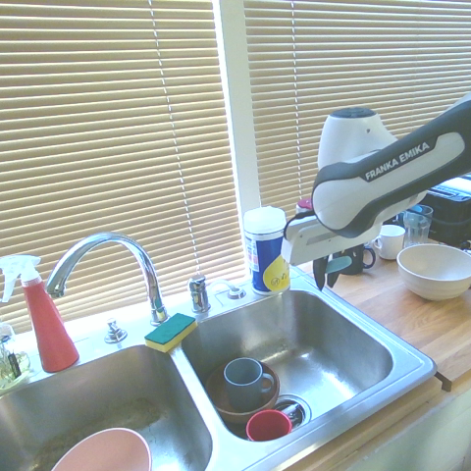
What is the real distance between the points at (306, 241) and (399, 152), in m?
0.272
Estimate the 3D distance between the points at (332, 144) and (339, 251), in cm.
22.4
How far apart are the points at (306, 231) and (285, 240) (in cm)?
4.3
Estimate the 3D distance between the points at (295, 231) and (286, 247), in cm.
4.0
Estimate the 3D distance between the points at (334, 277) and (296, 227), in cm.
17.1
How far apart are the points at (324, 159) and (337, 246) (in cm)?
17.7
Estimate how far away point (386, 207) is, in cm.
46.0
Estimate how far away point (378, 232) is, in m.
0.737
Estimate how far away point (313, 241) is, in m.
0.666
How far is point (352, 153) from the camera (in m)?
0.572
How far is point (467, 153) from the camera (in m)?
0.382
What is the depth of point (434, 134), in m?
0.396
